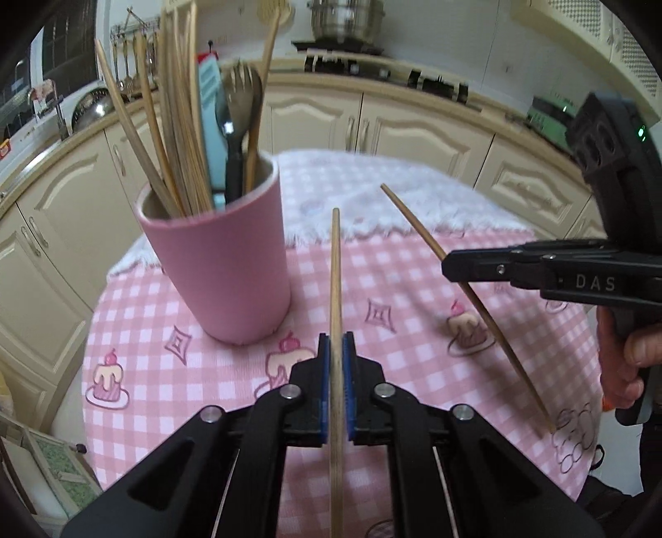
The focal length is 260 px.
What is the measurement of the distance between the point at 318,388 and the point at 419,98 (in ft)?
2.52

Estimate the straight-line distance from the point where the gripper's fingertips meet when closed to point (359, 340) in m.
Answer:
0.06

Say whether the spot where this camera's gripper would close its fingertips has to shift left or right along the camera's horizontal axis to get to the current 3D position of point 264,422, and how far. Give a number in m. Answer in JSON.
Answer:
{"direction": "left", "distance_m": 0.021}

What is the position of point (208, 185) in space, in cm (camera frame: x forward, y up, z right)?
(13.5, 5.6, -7.6)

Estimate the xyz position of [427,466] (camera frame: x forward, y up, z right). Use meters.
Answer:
(0.048, -0.048, 0.024)

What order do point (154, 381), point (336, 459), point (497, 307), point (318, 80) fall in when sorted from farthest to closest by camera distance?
point (318, 80)
point (497, 307)
point (154, 381)
point (336, 459)

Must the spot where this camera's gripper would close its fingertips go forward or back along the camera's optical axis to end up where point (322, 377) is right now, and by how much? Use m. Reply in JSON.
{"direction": "back", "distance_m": 0.039}

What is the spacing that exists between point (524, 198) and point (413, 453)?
87.0 cm

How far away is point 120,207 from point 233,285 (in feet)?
3.50

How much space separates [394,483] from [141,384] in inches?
7.31

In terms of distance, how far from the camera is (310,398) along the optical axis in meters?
0.08

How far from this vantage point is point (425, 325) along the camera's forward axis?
0.20 meters

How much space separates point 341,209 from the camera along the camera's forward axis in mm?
275

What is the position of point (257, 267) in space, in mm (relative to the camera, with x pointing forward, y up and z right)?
(131, 5, -40)

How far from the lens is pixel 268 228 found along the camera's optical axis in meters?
0.12

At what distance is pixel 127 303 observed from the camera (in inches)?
7.05

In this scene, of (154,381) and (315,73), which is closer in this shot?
(154,381)

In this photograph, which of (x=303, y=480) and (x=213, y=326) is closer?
(x=303, y=480)

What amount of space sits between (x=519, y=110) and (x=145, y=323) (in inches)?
58.18

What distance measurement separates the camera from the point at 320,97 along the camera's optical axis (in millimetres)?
671

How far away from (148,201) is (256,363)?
0.13 metres

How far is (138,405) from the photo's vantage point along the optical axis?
5.01 inches

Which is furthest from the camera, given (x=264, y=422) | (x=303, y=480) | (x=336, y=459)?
(x=303, y=480)

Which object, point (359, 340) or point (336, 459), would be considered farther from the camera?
point (359, 340)

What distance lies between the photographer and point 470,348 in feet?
0.60

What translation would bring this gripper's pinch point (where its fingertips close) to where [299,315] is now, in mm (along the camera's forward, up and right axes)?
(62, 5, -26)

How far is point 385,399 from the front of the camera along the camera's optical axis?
7.6 cm
